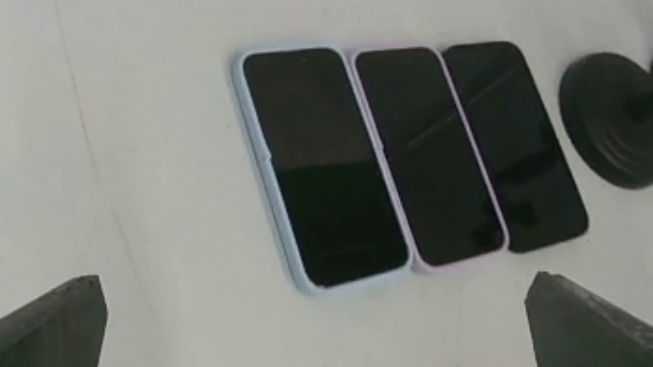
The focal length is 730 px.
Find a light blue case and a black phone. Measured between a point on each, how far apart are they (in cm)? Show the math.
Light blue case: at (255, 137), depth ≈ 42.3 cm
Black phone: at (330, 197), depth ≈ 42.6 cm
Difference across the image ≈ 5.5 cm
Depth difference = 42.6 − 42.3 = 0.3 cm
Total distance = √(difference across the image² + depth difference²) = √(5.5² + 0.3²) = 5.5 cm
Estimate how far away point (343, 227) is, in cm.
42.3
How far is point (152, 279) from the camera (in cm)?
37.2
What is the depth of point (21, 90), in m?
0.376
